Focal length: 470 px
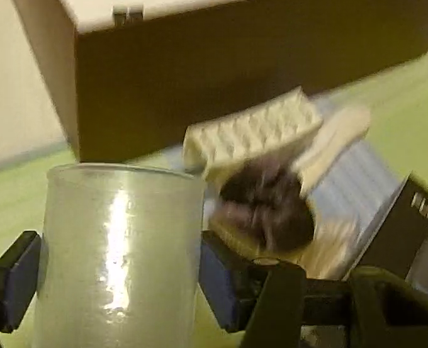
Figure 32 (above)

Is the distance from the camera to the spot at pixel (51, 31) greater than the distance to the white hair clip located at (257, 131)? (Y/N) N
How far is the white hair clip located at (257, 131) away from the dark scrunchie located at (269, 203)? 4.4 cm
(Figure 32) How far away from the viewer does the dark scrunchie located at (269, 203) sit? 24.0 cm
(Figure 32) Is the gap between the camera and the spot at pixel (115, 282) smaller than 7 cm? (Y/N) N
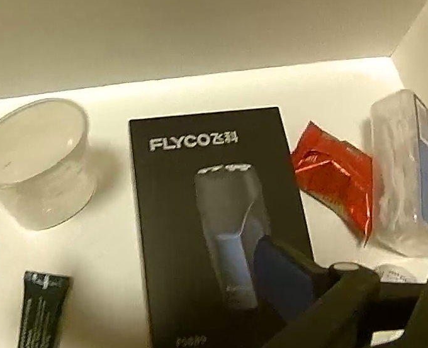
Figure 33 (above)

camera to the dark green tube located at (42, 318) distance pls 21.3 cm
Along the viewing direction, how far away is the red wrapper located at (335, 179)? 24.8 cm
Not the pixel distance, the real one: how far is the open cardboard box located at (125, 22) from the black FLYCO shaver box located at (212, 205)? 9.6 cm
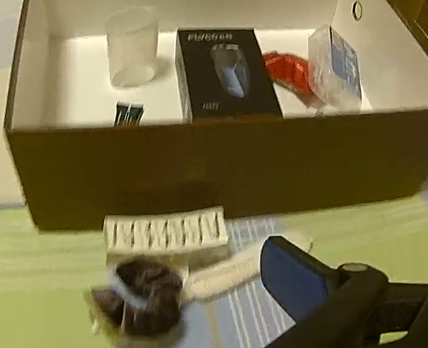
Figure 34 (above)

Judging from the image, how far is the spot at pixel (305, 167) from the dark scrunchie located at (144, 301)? 14.0 cm
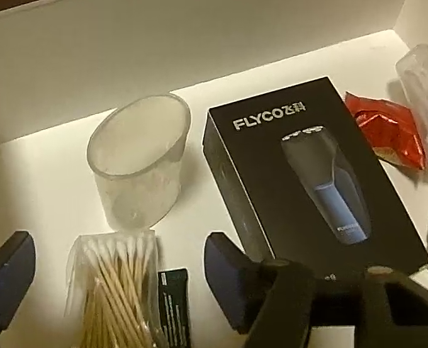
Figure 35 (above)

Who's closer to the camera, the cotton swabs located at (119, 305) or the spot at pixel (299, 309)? the spot at pixel (299, 309)
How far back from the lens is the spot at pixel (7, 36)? 20.1 cm
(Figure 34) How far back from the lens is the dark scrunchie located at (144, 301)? 27.8 cm
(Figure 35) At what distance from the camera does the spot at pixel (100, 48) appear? 23.3 cm
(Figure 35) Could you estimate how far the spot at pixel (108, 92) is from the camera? 26.5 cm
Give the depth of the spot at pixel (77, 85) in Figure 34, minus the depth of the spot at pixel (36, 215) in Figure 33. 21.5 cm
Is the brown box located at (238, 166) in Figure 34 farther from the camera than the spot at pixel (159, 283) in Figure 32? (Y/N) Y
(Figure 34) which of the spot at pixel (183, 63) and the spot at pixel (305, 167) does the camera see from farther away the spot at pixel (183, 63)
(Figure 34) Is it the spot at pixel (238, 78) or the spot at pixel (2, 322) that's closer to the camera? the spot at pixel (2, 322)
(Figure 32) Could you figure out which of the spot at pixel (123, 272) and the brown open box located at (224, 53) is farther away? the brown open box located at (224, 53)
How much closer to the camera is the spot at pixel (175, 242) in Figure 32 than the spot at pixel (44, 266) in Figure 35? 11.0 cm
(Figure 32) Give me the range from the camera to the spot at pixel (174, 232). 12.6 cm
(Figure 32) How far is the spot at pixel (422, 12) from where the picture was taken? 31.5 cm
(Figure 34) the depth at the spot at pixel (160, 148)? 27.5 cm
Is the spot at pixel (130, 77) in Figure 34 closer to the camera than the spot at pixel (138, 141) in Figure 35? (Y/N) N
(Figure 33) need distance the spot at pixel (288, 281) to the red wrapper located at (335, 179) 13.9 cm
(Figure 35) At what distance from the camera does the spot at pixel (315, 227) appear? 22.0 cm
